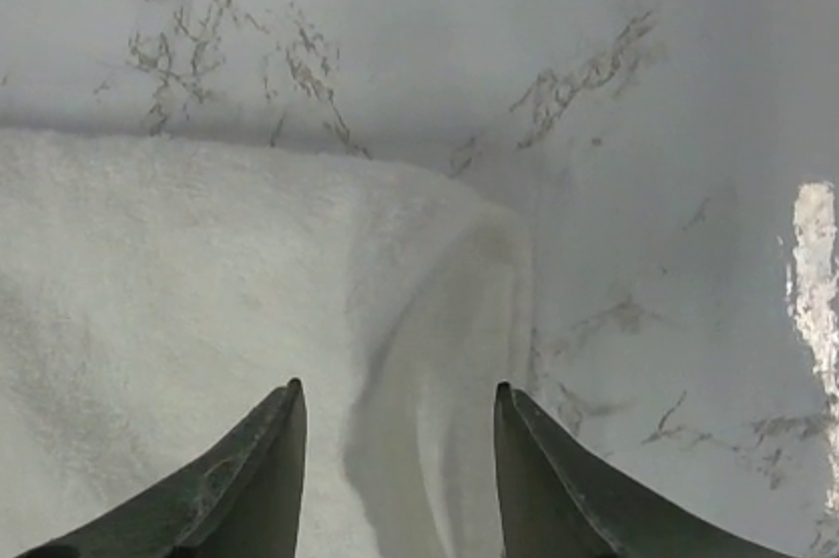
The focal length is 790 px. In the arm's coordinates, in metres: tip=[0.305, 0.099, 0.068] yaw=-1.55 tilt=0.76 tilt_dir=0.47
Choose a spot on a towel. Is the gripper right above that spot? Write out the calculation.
Towel: pixel (21, 322)
Going straight down, the gripper lands at: (477, 344)
Offset right in the picture ≈ -0.135 m
Offset up in the picture ≈ -0.002 m
Picture right, in the arm's axes = (cos(yaw), sin(yaw)) = (cos(-1.55), sin(-1.55)) = (0.021, -1.000)
Picture up, in the arm's axes = (-sin(yaw), cos(yaw)) = (1.000, 0.021)
Move = offset right * picture right + offset up * picture up = -0.135 * (0.021, -1.000) + (-0.002) * (1.000, 0.021) = (-0.005, 0.135) m
Goal = tip + move = (0.305, 0.099) + (-0.005, 0.135) = (0.300, 0.234) m
Length of the move = sqrt((-0.005)^2 + 0.135^2) = 0.135 m
Lined up (within 0.02 m)? 0.135 >= 0.02, so no
